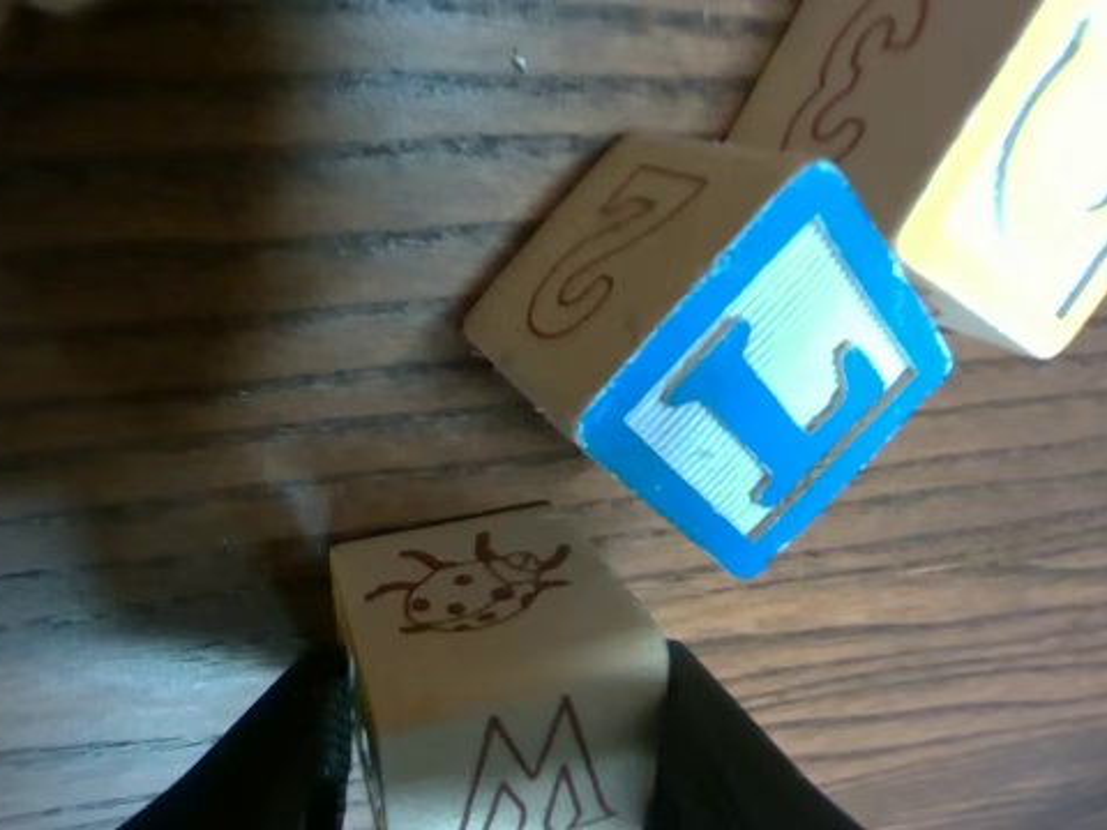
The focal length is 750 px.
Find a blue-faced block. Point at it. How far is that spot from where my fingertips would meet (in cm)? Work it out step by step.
Where the fingertips would meet: at (478, 681), depth ≈ 9.5 cm
Blue-faced block: at (704, 323), depth ≈ 6.1 cm
Forward = object depth - fingertip depth = 6.1 - 9.5 = -3.4 cm
Right of the fingertips ≈ 1.9 cm
Down from the fingertips ≈ -4.1 cm
Total distance = sqrt(forward^2 + right^2 + down^2) = sqrt((-3.4)^2 + 1.9^2 + (-4.1)^2) = 5.7 cm
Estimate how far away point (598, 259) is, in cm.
7.2
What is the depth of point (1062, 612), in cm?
16.0
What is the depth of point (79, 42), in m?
0.07
